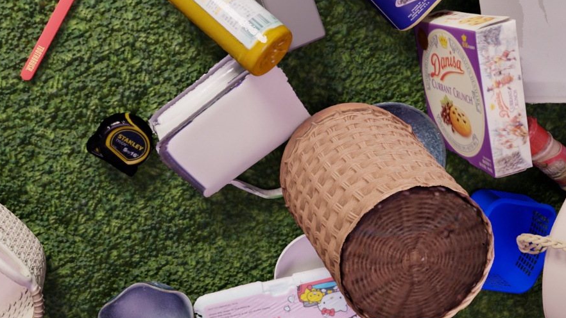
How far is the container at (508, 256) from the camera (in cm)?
70.4
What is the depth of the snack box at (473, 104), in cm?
60.3
